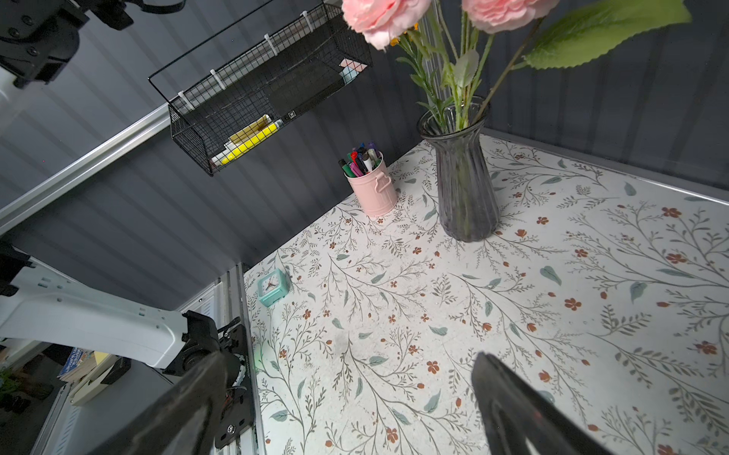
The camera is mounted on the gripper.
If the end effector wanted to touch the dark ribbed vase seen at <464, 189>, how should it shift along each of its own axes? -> Right 17.1 cm, down 4.7 cm, forward 31.8 cm
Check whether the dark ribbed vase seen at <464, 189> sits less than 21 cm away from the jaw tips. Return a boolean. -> False
